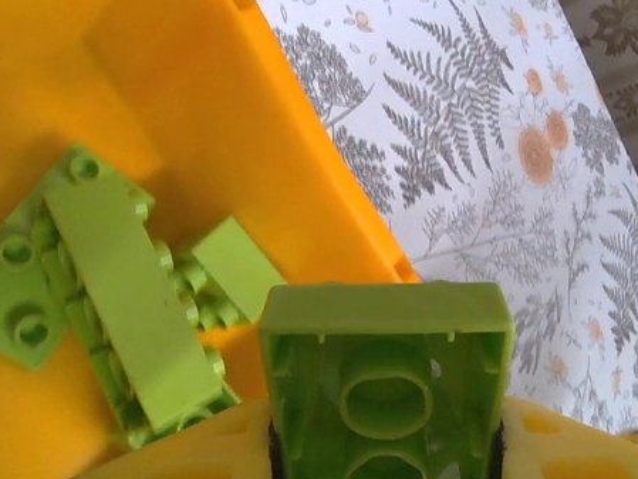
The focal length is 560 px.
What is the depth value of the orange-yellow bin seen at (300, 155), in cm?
About 15.6 cm
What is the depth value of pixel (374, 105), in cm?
About 28.0 cm
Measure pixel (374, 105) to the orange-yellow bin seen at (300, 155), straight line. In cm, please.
About 13.5 cm
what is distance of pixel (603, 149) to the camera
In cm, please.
About 42.6 cm
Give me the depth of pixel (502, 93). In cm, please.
About 35.1 cm
